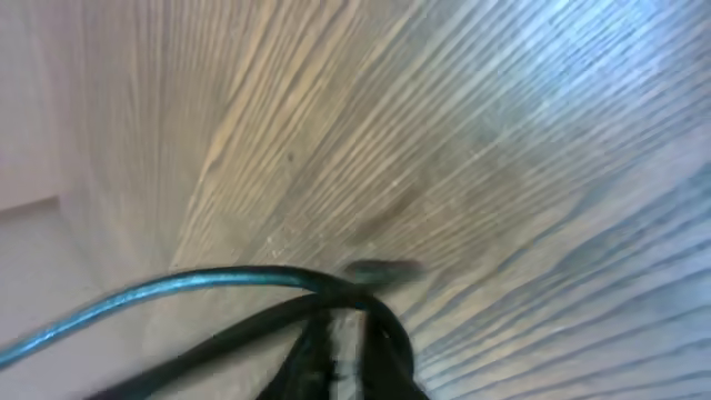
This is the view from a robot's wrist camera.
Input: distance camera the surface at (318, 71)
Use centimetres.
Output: approximately 18.0 centimetres
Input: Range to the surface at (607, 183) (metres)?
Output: approximately 0.118 metres
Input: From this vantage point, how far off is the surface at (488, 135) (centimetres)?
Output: approximately 13.7 centimetres
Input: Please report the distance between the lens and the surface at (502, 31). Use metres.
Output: approximately 0.122 metres
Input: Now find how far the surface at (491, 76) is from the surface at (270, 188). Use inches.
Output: approximately 6.2 inches
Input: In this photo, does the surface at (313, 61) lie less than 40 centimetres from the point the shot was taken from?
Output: yes
